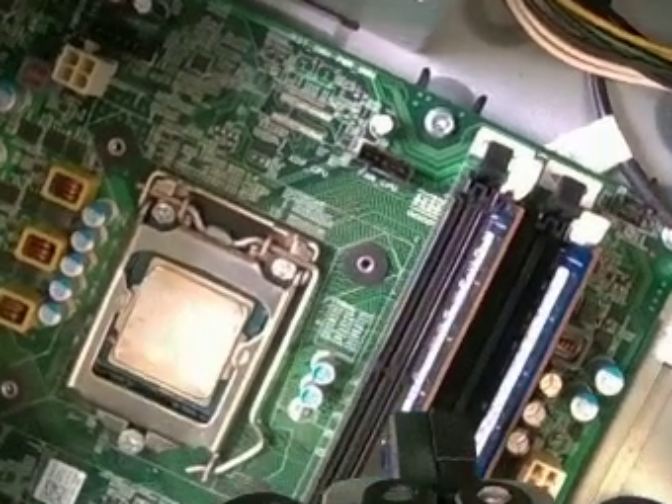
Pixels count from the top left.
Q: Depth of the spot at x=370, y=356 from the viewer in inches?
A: 8.7
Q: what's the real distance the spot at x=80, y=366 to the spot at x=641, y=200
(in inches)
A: 6.3
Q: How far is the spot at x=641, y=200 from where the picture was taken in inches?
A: 8.2
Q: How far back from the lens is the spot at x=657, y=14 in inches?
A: 8.4
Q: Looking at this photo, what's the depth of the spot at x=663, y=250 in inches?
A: 8.4
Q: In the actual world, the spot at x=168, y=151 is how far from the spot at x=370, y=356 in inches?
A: 3.1
